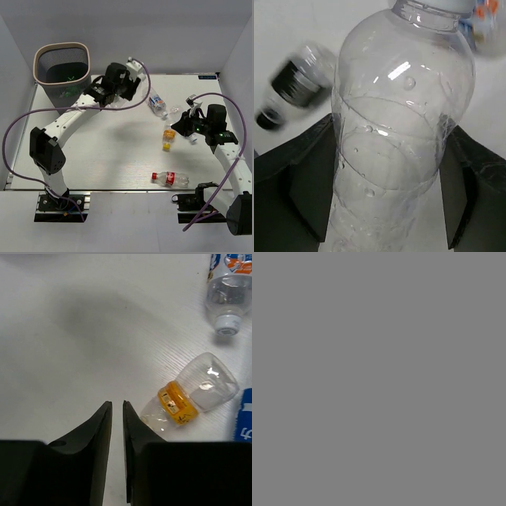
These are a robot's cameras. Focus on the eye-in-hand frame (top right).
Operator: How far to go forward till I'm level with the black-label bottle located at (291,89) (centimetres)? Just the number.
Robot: 14.6
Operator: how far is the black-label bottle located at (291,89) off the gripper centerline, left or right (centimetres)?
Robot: left by 13.0
